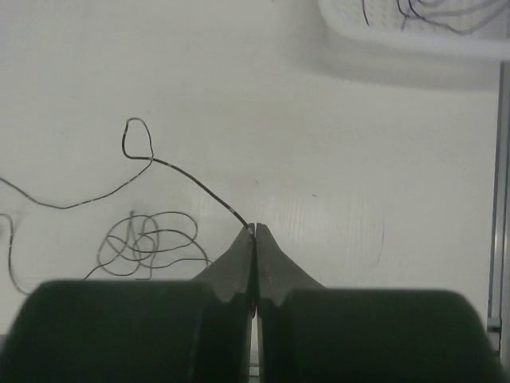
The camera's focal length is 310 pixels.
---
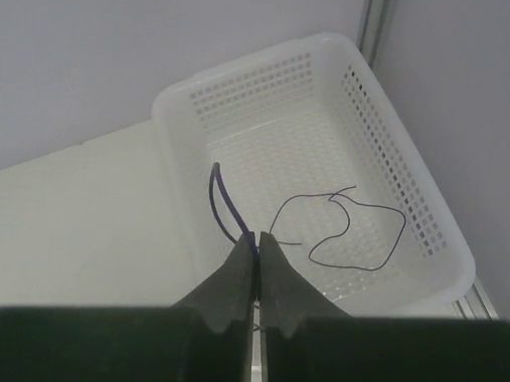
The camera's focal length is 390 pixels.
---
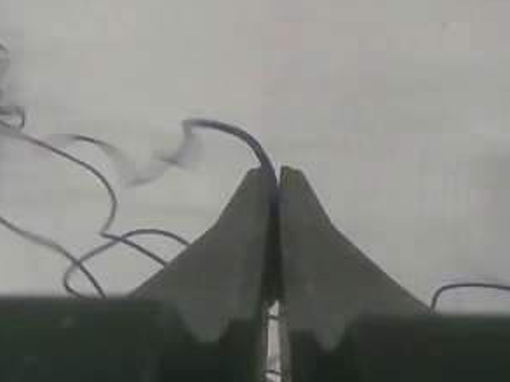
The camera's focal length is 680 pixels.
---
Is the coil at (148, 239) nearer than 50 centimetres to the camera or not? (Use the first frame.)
Yes
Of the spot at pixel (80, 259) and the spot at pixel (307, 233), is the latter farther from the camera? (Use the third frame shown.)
No
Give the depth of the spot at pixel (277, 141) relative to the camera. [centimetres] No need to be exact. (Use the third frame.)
38 centimetres
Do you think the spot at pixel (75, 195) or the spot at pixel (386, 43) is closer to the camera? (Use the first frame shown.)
The spot at pixel (386, 43)
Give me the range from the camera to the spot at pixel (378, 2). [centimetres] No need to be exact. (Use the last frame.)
36 centimetres
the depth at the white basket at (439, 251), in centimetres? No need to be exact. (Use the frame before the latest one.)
41 centimetres
